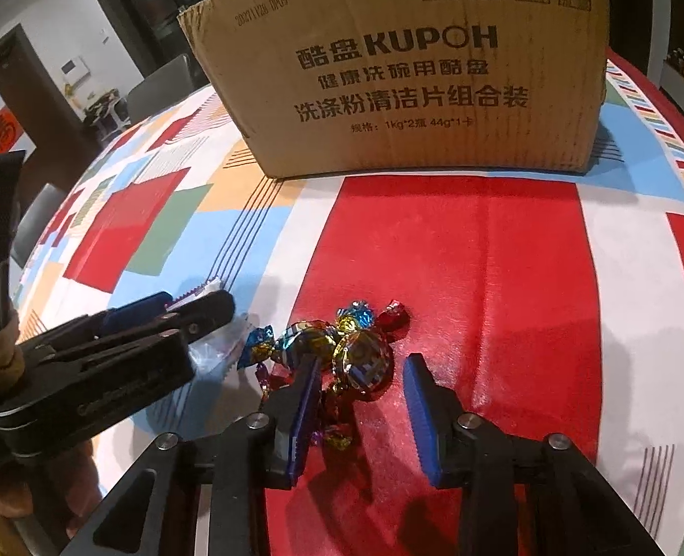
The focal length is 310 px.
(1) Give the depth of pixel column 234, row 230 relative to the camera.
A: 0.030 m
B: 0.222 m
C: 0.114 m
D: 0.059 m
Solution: B
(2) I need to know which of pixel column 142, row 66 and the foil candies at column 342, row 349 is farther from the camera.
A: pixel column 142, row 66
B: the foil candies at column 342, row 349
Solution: A
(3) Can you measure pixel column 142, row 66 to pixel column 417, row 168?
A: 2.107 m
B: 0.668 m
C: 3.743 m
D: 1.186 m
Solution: A
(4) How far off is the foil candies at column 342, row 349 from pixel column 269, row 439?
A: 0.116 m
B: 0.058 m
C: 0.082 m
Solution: B
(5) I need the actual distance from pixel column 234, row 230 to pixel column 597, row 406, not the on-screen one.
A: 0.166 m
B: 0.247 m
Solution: B
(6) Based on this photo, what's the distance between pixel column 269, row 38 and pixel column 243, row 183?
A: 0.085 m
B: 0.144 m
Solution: B
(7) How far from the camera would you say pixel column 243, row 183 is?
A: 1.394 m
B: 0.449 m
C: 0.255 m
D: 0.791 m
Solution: C
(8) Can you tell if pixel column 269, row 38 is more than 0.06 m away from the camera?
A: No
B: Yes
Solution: B
